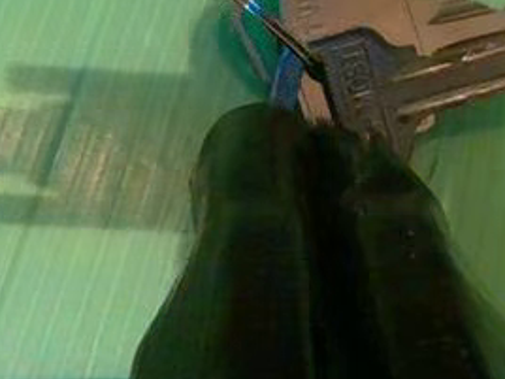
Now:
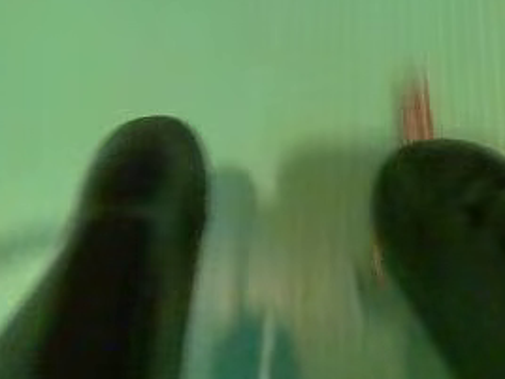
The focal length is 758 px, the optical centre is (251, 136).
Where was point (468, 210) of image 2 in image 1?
on the gripper
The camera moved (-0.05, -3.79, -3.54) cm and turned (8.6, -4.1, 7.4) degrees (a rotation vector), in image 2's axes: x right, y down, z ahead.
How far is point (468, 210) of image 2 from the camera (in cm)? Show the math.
Match in image 1: it moves with the camera, so can't triangulate
Depth ≈ 8.3 cm
